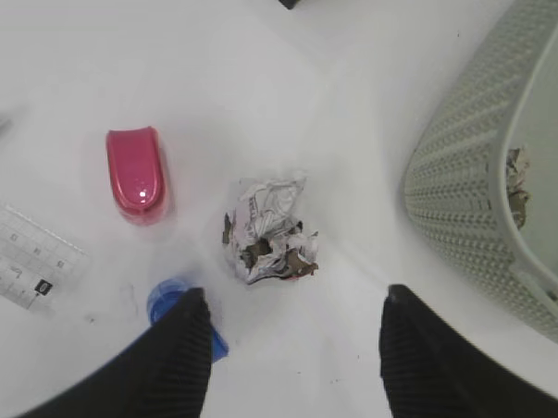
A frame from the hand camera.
Is the basket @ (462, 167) located on the left relative to the gripper in this image? no
hmm, the pink sharpener... left of my hand or right? Answer in a sentence. With respect to the fingers, the pink sharpener is located on the left.
The crumpled paper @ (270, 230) closer than 10 cm to the fingertips? yes
Does pointing the jaws straight at the pink sharpener require an upward or a downward shift in the gripper camera image? Answer in a sentence. For pointing at the pink sharpener, the required shift in the wrist image is up.
Self-check: in my camera frame, up or down to aim at the basket? Answer in a sentence. Judging by the wrist camera, the tool tip reaches alignment with the basket by moving up.
Robot, how far forward along the tool axis is the pink sharpener from your fingertips in cm? A rough figure will do. Answer in a sentence. Along the tool axis, the pink sharpener sits beyond the tool tip by 6 cm.
